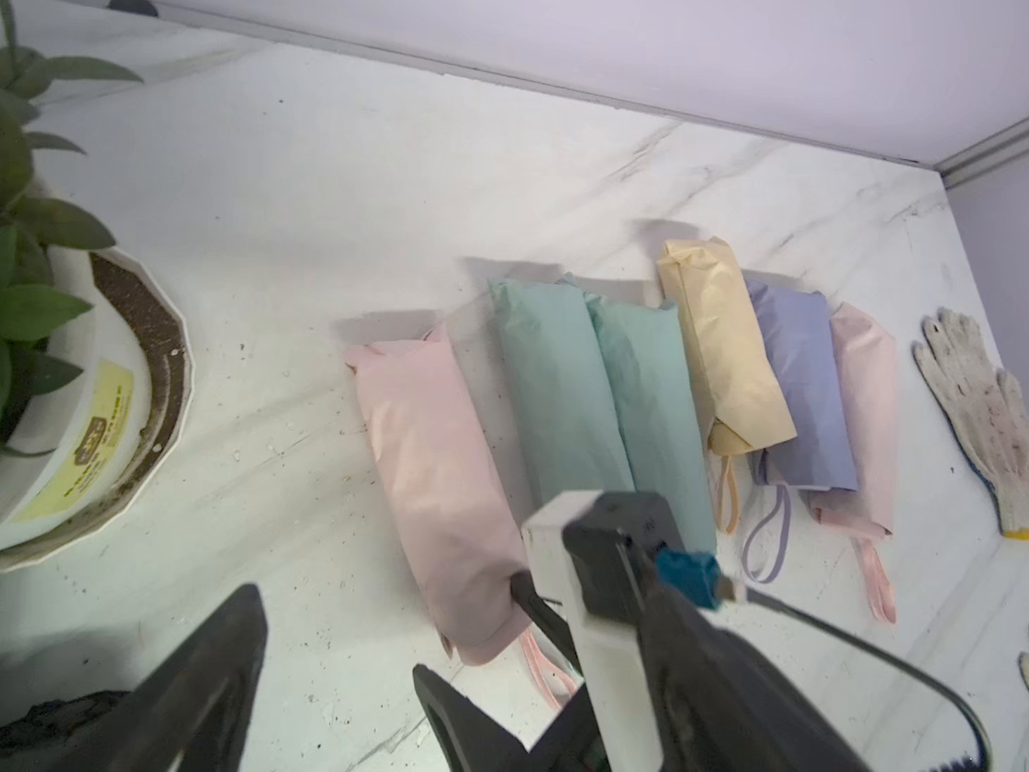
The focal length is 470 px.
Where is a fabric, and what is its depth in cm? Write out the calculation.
Location: (433, 457)
Edge pixels: (393, 513), (497, 476)
Span in pixels = √((497 - 393)² + (513 - 476)²) = 110 px
True span ≈ 6.4 cm
Depth = focal length · true span / span in pixels = 470 · 6.4 / 110 = 27.3 cm
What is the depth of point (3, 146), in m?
0.11
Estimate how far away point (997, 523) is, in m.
0.48
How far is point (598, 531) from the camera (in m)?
0.16
